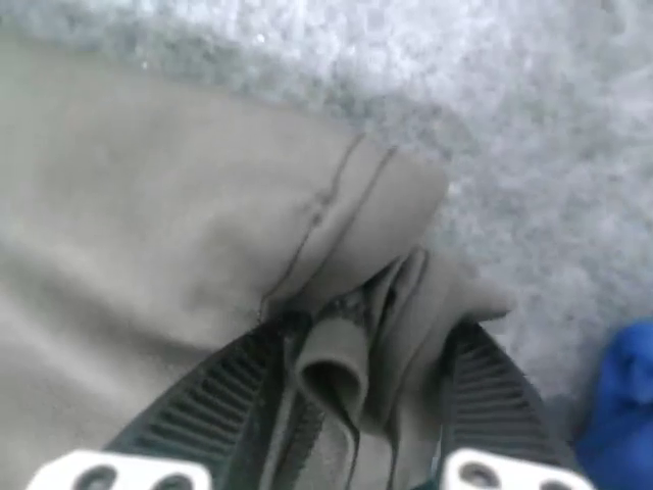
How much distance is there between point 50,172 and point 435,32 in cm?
8.7

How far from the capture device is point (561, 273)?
11.1 centimetres

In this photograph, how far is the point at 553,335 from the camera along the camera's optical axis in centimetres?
11.7

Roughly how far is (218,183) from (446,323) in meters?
0.062

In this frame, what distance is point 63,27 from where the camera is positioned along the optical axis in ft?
0.301

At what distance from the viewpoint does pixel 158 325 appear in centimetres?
11.3

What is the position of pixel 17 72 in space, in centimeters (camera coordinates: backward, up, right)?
(-9.4, 3.6, -6.6)

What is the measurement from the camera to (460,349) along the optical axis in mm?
106

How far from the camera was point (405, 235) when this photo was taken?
4.16 inches

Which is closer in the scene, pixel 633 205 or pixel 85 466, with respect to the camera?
pixel 85 466

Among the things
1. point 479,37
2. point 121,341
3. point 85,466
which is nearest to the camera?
point 85,466

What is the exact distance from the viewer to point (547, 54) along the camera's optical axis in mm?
95

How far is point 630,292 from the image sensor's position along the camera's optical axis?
0.371ft

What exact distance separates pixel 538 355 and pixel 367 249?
54 mm

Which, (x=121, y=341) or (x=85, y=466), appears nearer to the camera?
(x=85, y=466)

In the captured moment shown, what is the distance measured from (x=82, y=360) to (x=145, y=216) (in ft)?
0.137

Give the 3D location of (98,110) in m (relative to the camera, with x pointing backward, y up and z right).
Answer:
(-0.098, 0.029, -0.050)
